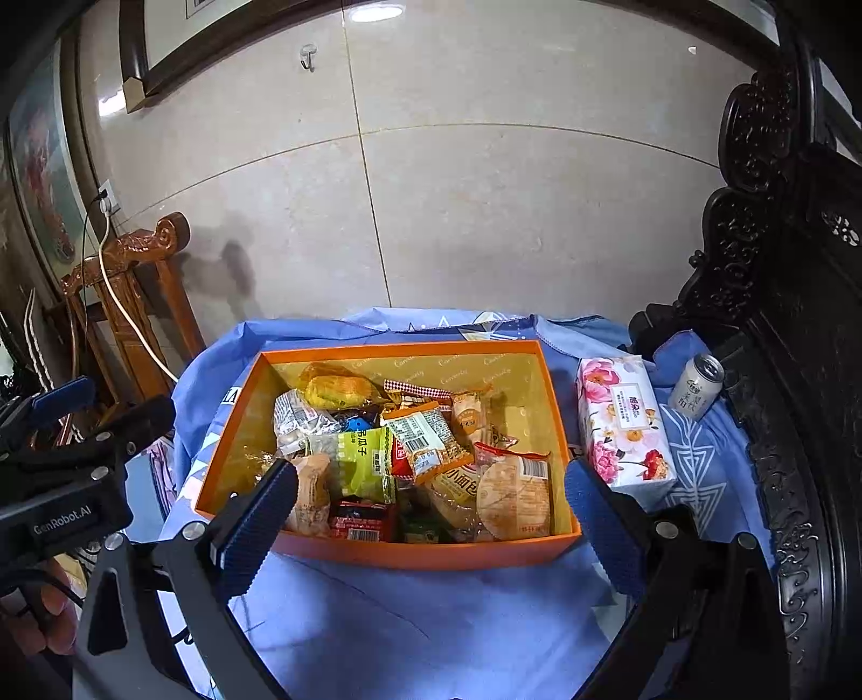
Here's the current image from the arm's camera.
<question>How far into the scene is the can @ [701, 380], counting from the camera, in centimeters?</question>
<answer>32.7 cm</answer>
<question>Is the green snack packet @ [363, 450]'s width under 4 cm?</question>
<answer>no</answer>
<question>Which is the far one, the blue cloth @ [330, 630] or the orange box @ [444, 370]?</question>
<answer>the orange box</answer>
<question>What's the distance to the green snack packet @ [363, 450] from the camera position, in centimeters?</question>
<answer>33.1 cm</answer>
